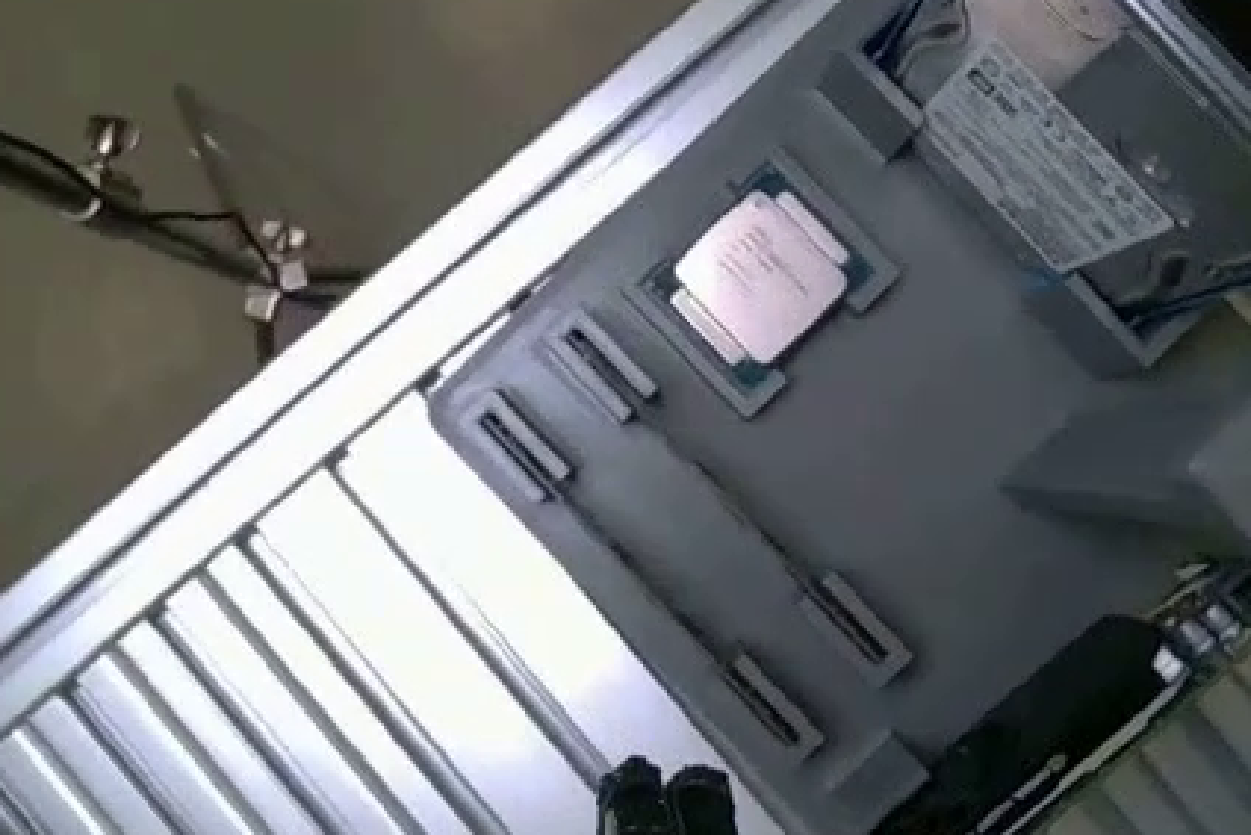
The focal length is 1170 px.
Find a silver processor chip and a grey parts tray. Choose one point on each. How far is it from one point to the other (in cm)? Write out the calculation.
Silver processor chip: at (765, 275), depth ≈ 34.8 cm
Grey parts tray: at (957, 444), depth ≈ 35.8 cm
Difference across the image ≈ 7.9 cm
Depth difference = 35.8 - 34.8 = 1.0 cm
Straight-line distance = √(difference across the image² + depth difference²) = √(7.9² + 1.0²) = 8.0 cm
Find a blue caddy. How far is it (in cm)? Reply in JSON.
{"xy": [1134, 92], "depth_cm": 23.7}
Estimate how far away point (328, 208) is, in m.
1.20
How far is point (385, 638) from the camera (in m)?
0.38
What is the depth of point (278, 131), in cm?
120.6
